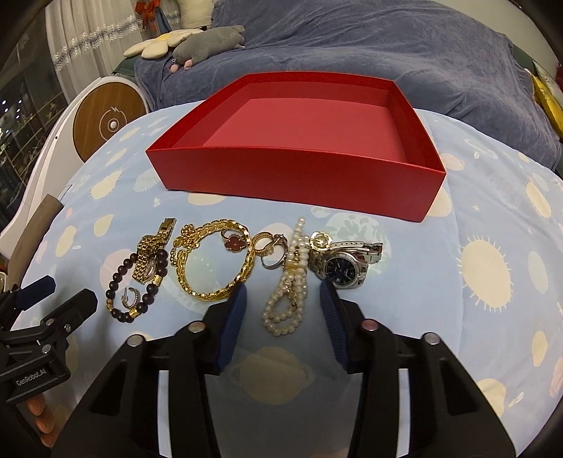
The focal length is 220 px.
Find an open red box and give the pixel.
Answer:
(299, 176)

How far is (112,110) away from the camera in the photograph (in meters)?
0.667

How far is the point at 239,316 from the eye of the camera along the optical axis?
0.331ft

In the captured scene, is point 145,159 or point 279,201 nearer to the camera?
point 279,201

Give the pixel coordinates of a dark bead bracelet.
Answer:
[121, 282]

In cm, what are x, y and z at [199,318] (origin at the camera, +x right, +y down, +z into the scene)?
(-5.1, 5.5, 11.9)

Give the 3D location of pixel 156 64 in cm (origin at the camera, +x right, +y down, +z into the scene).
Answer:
(-66.2, -86.4, 74.6)

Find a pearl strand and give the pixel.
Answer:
(287, 285)

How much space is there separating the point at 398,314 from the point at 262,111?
29.8cm

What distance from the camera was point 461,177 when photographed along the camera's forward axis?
0.549 ft

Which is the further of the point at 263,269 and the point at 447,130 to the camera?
the point at 447,130

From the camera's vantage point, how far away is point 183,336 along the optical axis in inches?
2.69

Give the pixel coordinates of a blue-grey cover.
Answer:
(387,53)

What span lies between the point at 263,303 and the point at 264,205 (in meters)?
0.078

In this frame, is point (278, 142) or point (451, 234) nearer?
point (451, 234)

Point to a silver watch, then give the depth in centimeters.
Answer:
(343, 262), 11.7 centimeters

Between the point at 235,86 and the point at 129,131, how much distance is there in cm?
29.3

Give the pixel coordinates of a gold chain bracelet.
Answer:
(218, 261)

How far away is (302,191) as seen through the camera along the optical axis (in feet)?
0.504

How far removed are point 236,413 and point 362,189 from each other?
0.510ft

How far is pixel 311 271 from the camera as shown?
0.131m

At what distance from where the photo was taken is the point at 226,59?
72.0cm

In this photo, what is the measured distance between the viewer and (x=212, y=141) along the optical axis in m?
0.242
